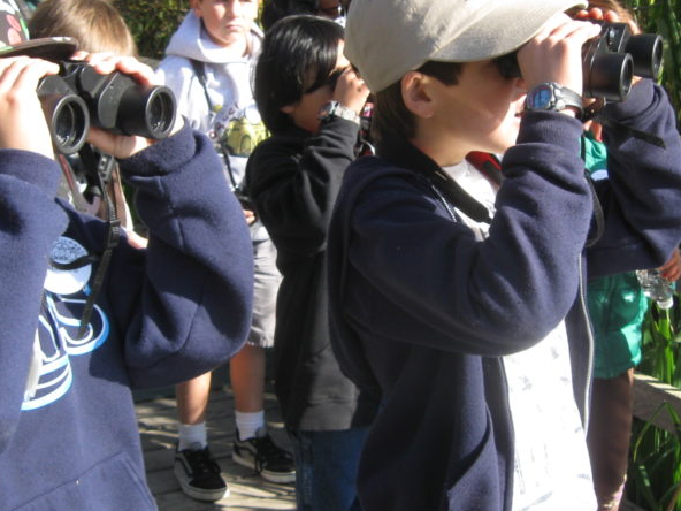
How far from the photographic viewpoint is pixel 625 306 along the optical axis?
9.56 feet

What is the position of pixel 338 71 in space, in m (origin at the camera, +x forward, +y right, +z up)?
(2.83, 0.00, 0.48)

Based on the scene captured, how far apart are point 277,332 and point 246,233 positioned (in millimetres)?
1179

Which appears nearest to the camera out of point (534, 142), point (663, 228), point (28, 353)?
point (28, 353)

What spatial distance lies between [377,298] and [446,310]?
8.5 inches

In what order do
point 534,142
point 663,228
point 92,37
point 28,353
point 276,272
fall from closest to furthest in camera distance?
point 28,353 → point 534,142 → point 663,228 → point 92,37 → point 276,272

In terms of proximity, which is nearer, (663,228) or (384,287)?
(384,287)

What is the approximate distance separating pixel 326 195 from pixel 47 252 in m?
1.38

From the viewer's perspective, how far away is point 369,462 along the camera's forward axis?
184 centimetres

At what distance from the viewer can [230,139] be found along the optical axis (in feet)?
12.9

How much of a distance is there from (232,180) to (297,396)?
47.8 inches

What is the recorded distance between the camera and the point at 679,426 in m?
3.18

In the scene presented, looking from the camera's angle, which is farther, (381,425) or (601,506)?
(601,506)

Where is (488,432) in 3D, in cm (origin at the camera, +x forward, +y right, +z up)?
(171, 23, -28)

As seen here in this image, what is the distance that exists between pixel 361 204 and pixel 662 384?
1.82 metres

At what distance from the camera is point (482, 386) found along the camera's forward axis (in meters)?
1.73

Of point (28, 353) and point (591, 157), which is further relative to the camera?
point (591, 157)

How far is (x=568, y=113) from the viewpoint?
1.62 m

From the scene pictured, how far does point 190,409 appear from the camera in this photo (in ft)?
12.3

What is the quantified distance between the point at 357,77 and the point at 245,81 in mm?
1430

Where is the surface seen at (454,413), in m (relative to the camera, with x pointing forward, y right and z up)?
(1.73, 0.18, -0.25)

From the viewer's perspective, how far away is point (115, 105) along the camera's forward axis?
157 centimetres

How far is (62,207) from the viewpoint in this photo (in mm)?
1681
